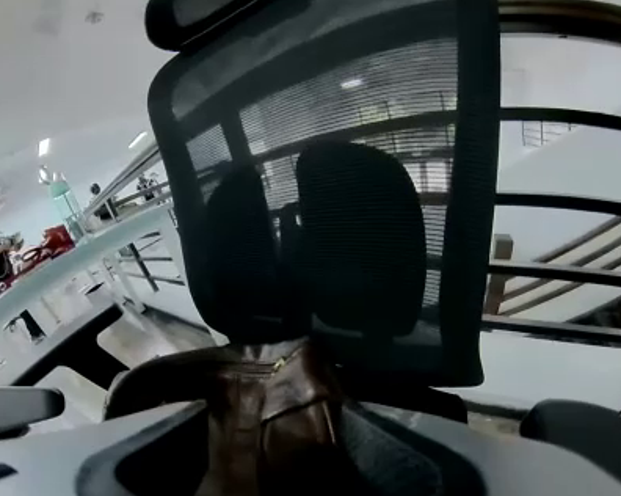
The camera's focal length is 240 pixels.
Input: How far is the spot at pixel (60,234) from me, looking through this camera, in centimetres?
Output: 61.4 centimetres
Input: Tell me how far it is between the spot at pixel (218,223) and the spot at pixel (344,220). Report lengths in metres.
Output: 0.190 metres
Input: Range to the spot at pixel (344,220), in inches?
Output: 10.0 inches
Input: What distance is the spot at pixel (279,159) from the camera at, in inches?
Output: 10.9 inches
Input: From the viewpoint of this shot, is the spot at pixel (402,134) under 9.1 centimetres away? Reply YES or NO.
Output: NO
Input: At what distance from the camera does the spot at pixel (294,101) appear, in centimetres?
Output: 25.4 centimetres
